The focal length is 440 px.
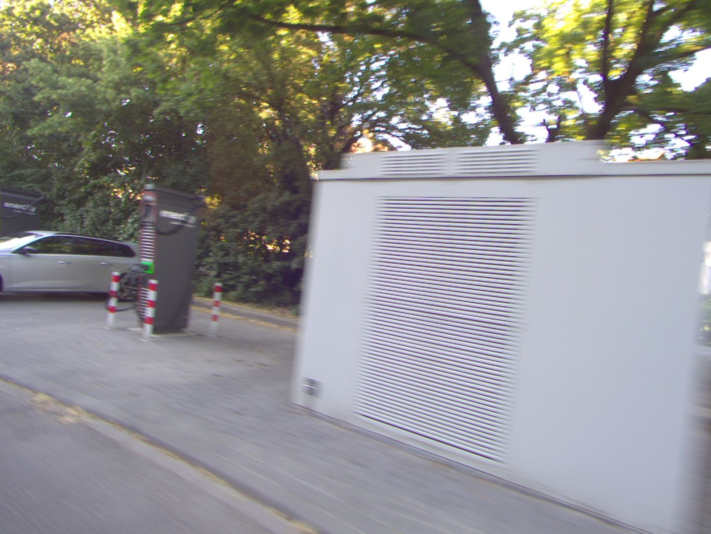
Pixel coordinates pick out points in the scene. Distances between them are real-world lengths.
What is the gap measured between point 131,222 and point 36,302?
5810 millimetres

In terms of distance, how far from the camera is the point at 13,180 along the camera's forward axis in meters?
19.5

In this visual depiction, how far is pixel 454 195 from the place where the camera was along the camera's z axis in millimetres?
3625

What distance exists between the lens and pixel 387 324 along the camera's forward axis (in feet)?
12.8

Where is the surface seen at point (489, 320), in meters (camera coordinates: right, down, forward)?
(1.05, 0.40, 3.35)

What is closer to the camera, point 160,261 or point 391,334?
point 391,334

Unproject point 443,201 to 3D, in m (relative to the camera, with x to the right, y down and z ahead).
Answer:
(0.74, -0.53, 3.67)

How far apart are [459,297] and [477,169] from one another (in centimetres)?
100

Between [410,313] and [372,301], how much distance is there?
1.40ft

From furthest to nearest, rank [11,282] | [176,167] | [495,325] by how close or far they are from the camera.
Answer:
[176,167], [11,282], [495,325]

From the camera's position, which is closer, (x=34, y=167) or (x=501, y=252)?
(x=501, y=252)

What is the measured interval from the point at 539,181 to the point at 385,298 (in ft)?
5.21

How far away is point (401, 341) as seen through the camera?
3.80 m

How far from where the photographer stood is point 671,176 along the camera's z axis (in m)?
2.75

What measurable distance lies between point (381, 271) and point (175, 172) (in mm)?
10817

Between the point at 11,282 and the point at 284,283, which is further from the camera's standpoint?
the point at 284,283

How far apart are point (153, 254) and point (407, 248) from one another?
503cm

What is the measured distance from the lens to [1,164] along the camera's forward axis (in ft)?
63.9

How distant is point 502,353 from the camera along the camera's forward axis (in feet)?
10.7

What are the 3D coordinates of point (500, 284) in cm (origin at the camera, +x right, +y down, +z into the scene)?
(113, 13, 333)

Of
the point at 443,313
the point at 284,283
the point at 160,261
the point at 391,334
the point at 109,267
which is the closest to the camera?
the point at 443,313

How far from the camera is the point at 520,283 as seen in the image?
3.26m

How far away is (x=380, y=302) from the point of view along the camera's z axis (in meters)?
3.95
